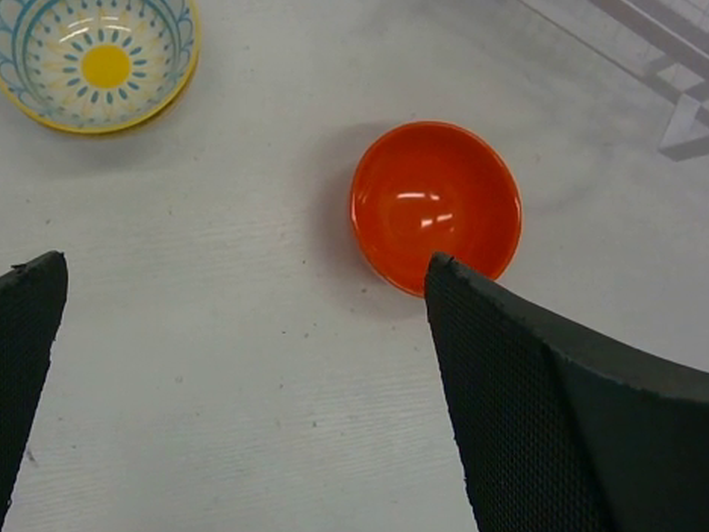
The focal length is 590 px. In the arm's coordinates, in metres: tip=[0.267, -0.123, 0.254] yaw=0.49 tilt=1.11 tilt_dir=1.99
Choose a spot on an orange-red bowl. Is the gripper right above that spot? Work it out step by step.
Orange-red bowl: at (432, 190)
Where the gripper would land: (198, 330)
Offset right in the picture ≈ 0.151 m
Offset up in the picture ≈ 0.093 m
Picture right, in the arm's axes = (cos(yaw), sin(yaw)) = (cos(0.49), sin(0.49)) = (0.882, 0.471)
Picture up, in the arm's axes = (-sin(yaw), cos(yaw)) = (-0.471, 0.882)
Move = offset right × picture right + offset up × picture up = 0.151 × (0.882, 0.471) + 0.093 × (-0.471, 0.882) = (0.089, 0.153) m
New position = tip + move = (0.267, -0.123) + (0.089, 0.153) = (0.356, 0.030) m
Length of the move = √(0.089² + 0.153²) = 0.177 m
Lined up (within 0.02 m)? 0.177 ≥ 0.02, so no
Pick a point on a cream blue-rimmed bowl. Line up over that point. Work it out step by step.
Cream blue-rimmed bowl: at (91, 23)
Where the gripper would land: (198, 330)
Offset right in the picture ≈ -0.079 m
Offset up in the picture ≈ 0.194 m
Picture right, in the arm's axes = (cos(yaw), sin(yaw)) = (cos(0.49), sin(0.49)) = (0.882, 0.471)
Picture up, in the arm's axes = (-sin(yaw), cos(yaw)) = (-0.471, 0.882)
Move = offset right × picture right + offset up × picture up = -0.079 × (0.882, 0.471) + 0.194 × (-0.471, 0.882) = (-0.161, 0.134) m
New position = tip + move = (0.267, -0.123) + (-0.161, 0.134) = (0.106, 0.011) m
Length of the move = √((-0.161)² + 0.134²) = 0.209 m
Lined up before the move (within 0.02 m)? 0.209 ≥ 0.02, so no
